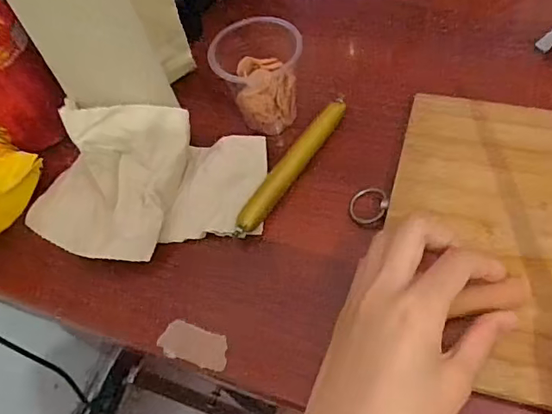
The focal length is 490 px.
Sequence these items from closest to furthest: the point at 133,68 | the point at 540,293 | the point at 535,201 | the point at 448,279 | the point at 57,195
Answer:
1. the point at 448,279
2. the point at 540,293
3. the point at 535,201
4. the point at 133,68
5. the point at 57,195

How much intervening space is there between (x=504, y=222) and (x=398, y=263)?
10.7 centimetres

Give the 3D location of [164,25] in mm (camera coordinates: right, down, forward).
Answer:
(-79, -129, 353)

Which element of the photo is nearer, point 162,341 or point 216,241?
point 162,341

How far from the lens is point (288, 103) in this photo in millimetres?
363

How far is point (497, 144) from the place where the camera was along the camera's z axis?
13.05 inches

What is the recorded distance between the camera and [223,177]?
352mm

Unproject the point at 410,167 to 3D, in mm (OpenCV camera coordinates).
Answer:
(93, -27, 331)

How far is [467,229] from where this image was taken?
0.984 feet

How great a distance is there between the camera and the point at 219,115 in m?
0.444

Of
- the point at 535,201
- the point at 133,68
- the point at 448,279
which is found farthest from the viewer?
the point at 133,68

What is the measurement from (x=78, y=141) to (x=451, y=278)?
0.247 m

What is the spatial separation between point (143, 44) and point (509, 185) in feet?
0.849

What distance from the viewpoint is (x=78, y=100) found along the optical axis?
0.339 meters

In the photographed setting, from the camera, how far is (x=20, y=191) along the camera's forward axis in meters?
0.358

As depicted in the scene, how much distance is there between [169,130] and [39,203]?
0.112 metres

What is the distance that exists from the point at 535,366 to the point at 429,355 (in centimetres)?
8.2

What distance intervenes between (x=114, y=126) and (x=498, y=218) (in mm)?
260

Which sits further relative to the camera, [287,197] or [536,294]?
[287,197]

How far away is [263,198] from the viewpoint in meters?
0.333

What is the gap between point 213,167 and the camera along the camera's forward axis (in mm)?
355

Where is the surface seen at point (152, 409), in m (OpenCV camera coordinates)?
(-0.249, 0.409, 1.005)
